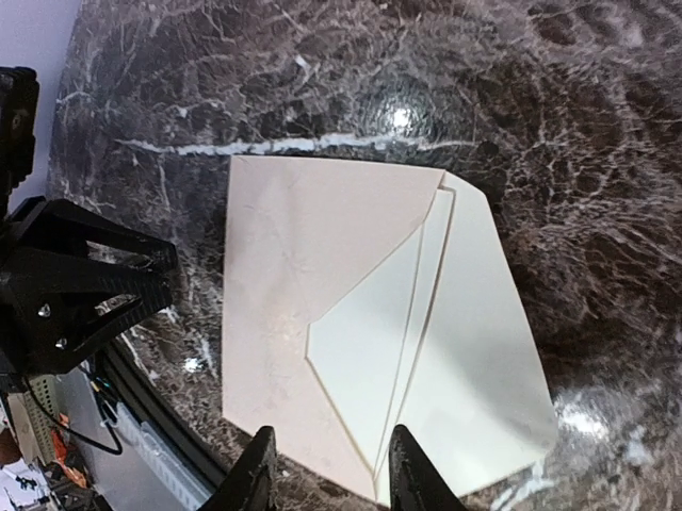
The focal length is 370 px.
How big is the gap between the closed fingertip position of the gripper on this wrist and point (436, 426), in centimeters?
6.1

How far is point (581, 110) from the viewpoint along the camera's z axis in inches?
3.68

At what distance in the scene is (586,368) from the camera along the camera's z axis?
0.102 meters

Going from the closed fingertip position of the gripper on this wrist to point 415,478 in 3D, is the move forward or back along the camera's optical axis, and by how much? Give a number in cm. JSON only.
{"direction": "back", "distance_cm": 2.7}

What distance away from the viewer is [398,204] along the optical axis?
0.441 feet

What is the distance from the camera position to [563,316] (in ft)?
0.347

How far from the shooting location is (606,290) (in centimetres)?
9.6

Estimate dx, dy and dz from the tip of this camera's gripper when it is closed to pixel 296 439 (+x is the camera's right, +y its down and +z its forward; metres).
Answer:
(-0.019, 0.047, 0.086)

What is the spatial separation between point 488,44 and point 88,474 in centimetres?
87.6

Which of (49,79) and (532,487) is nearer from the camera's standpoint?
(532,487)

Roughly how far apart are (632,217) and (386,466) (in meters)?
0.145

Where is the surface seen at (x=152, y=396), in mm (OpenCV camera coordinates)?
(-154, 121, 274)

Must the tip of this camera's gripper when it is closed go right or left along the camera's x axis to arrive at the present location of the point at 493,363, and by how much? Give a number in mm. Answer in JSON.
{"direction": "right", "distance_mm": 59}

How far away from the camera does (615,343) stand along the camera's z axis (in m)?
0.095

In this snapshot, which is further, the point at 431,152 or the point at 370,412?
the point at 370,412

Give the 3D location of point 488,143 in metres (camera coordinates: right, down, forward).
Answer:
(0.054, -0.039, 0.114)

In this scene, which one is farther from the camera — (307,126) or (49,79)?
(49,79)

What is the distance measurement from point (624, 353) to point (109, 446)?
1.795 ft

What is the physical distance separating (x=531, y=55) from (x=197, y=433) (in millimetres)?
300

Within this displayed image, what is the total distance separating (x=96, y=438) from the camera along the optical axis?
42.6 centimetres

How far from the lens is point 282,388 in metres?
0.180

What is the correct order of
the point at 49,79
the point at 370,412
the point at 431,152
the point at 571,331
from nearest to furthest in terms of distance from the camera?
the point at 571,331
the point at 431,152
the point at 370,412
the point at 49,79

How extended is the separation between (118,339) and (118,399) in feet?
0.285

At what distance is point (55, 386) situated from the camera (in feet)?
1.790

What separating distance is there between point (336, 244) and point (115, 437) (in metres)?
0.391

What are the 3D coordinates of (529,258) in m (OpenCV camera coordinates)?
(0.067, 0.001, 0.111)

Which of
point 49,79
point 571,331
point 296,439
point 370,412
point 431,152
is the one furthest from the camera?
point 49,79
